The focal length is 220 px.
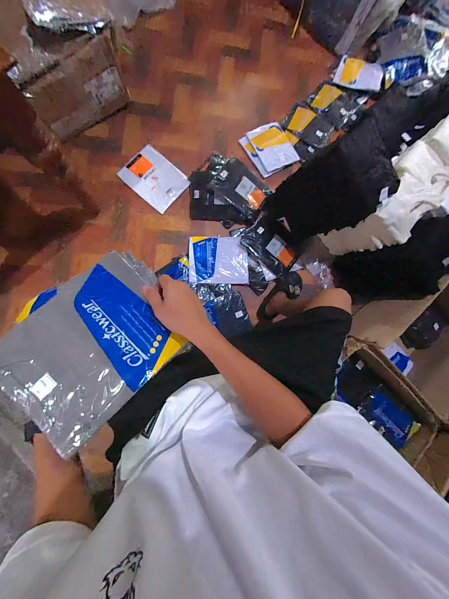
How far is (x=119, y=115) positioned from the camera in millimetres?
1000

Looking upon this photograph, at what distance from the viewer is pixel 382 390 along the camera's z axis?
0.830m

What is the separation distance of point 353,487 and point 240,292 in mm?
818

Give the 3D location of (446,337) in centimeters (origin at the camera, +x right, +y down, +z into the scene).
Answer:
(101.3, 17.3, 99.6)

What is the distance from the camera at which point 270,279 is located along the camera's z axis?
1.015 metres

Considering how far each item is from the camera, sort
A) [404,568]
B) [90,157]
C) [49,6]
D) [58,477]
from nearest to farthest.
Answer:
[404,568] < [58,477] < [49,6] < [90,157]

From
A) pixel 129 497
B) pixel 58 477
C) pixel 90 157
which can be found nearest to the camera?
pixel 129 497

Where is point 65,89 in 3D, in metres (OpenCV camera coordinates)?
(-0.613, -0.811, 0.843)

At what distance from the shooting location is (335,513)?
0.195 m

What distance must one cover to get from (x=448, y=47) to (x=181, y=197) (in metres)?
1.705

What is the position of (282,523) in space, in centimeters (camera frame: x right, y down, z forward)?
(5.5, 21.5, 20.9)

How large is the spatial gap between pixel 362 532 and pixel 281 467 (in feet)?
0.344

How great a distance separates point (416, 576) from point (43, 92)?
1400mm

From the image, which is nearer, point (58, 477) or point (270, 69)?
point (58, 477)

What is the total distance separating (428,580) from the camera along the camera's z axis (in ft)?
0.465

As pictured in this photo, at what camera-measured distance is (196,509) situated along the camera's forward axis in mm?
244

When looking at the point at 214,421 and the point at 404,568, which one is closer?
the point at 404,568

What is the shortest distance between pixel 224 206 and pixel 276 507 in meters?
1.014

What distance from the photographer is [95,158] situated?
1006mm

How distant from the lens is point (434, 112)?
112.1 cm

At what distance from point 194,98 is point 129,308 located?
127.1cm

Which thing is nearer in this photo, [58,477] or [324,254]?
[58,477]

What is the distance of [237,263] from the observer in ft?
3.263
